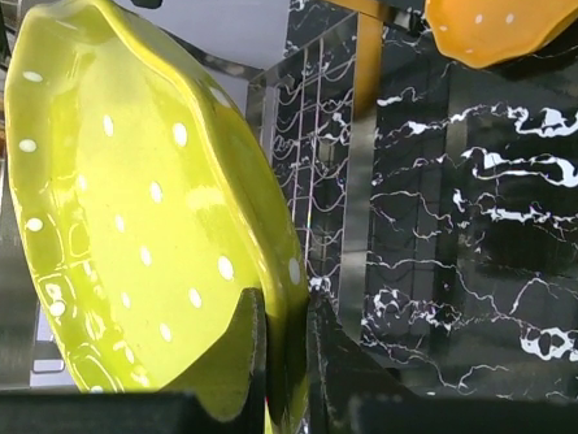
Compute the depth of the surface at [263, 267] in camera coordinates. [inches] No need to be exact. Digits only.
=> 5
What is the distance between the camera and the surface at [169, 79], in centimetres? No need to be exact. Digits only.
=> 13
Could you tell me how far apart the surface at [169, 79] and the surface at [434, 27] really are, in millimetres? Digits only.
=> 416
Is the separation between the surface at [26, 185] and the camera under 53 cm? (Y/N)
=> Y
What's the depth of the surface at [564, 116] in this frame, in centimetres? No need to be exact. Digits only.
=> 38
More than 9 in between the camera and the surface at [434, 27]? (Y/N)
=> Y
